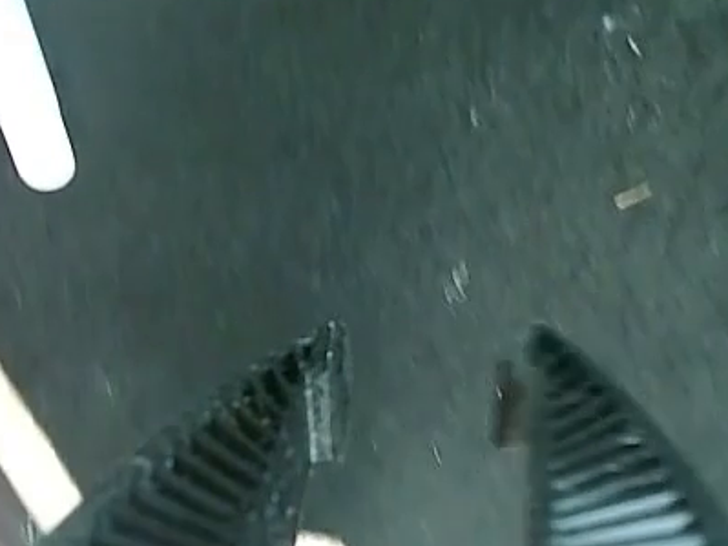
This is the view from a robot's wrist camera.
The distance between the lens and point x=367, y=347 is 204 mm.
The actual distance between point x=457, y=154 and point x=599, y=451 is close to 103 mm.
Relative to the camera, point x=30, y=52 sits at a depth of 184 mm.
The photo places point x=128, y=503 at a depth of 97 mm.
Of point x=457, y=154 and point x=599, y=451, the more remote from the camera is point x=457, y=154.
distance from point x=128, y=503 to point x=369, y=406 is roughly 116 mm
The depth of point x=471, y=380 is 207 mm.
